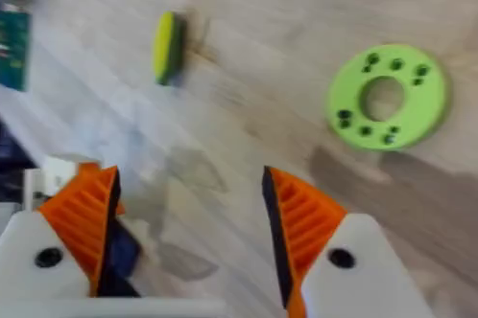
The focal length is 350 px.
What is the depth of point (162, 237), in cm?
50.5
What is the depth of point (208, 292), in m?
0.46
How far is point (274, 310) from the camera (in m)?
0.40
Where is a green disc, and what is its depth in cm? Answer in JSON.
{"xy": [395, 61], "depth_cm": 28.8}
